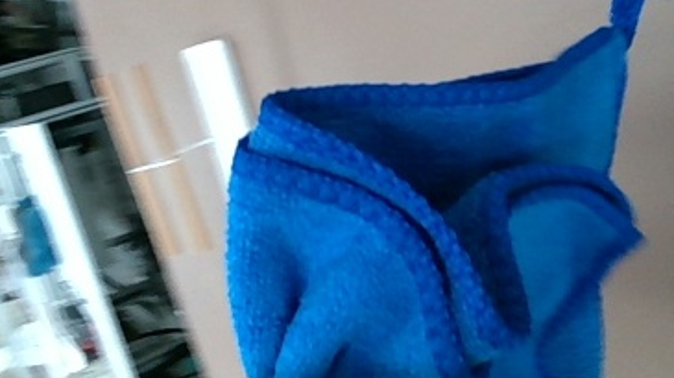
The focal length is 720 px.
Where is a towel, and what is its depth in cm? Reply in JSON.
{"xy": [427, 233], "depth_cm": 12.2}
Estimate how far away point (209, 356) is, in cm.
143.1
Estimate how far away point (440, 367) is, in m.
0.126
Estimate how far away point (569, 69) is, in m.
0.143
